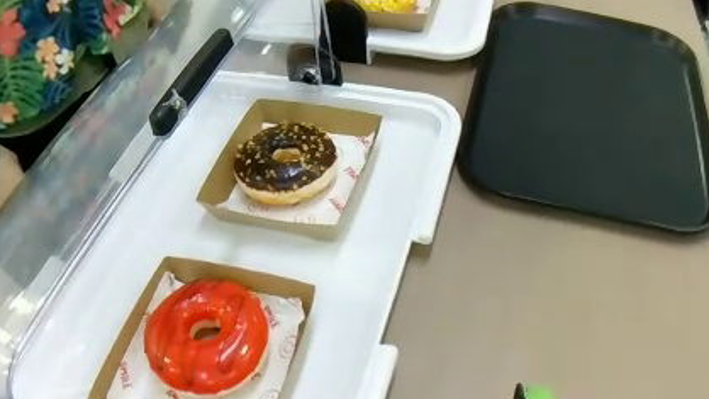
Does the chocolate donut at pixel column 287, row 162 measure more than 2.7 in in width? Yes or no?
Yes
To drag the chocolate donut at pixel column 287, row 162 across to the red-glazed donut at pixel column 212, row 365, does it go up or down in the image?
Down
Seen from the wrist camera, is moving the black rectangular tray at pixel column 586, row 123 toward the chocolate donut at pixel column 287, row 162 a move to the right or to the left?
Left
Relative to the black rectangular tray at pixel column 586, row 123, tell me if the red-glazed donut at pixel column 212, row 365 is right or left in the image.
Left
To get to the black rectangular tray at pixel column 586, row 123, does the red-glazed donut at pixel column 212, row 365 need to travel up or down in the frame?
Up
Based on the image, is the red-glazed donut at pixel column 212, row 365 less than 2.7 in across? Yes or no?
No
